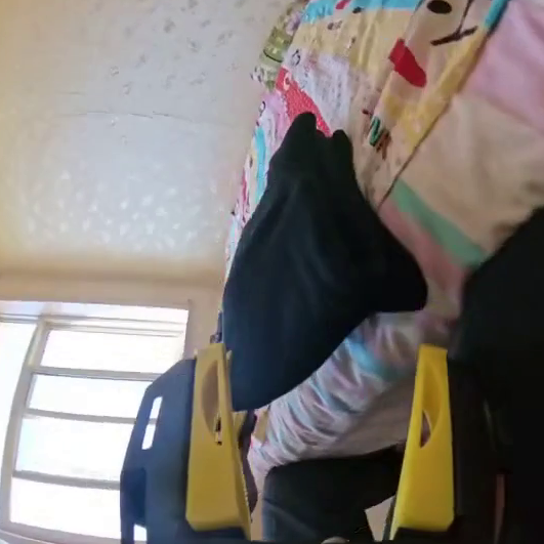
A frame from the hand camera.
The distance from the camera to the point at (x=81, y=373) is 1.94 m.
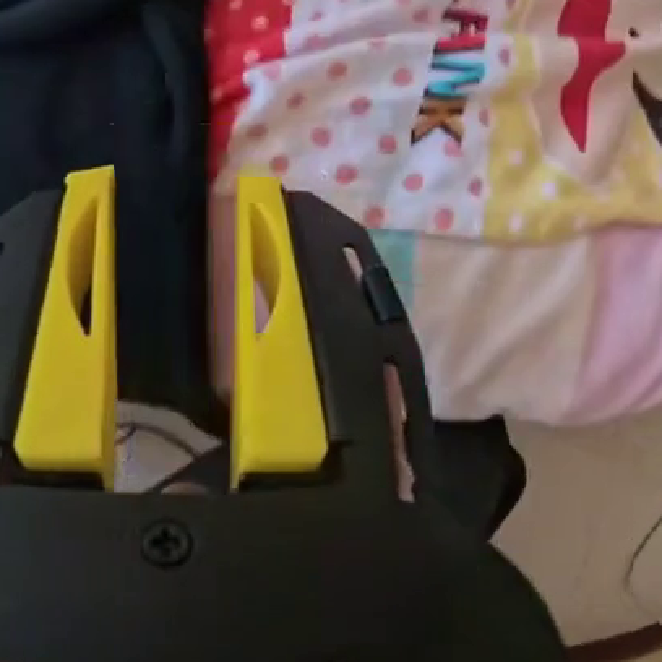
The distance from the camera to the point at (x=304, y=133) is 0.18 m.
